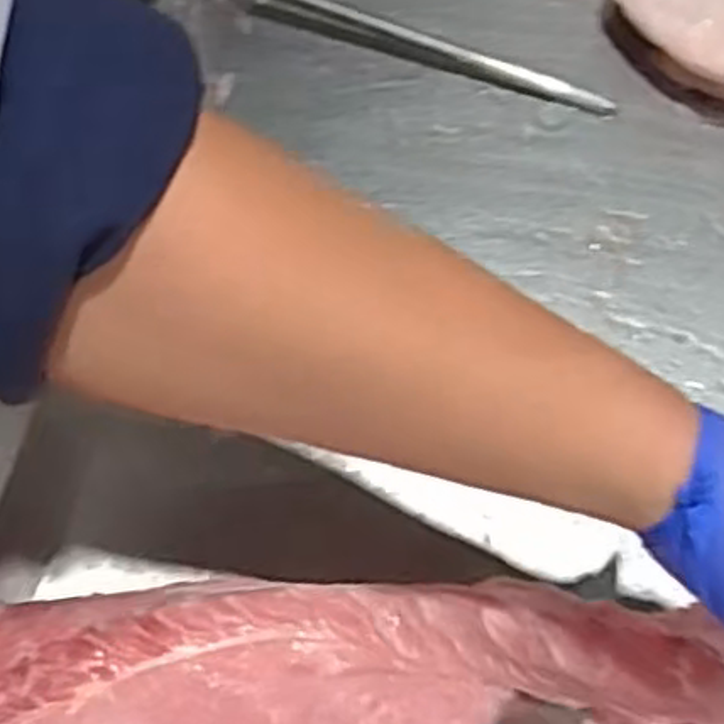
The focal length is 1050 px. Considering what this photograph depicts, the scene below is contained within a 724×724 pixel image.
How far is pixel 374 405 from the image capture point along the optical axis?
313 mm

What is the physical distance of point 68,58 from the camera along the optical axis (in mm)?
273

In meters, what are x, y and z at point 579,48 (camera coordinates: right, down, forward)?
(0.143, -0.205, 0.675)

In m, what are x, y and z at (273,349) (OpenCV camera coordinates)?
(-0.025, -0.004, 0.305)

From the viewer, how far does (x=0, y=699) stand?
44.0 centimetres

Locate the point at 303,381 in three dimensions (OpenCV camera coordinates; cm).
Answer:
(-1.7, 0.5, 31.1)

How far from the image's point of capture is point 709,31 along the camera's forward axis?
24.04 inches

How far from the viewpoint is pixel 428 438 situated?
0.319 metres

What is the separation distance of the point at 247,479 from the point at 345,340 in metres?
0.262

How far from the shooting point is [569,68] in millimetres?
665

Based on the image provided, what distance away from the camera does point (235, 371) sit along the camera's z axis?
31.1 cm

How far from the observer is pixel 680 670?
0.375 metres

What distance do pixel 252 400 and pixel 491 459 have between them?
7.4 cm

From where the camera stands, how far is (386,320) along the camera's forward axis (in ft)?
0.991

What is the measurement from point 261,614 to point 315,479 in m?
0.106

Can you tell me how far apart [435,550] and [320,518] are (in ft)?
0.202
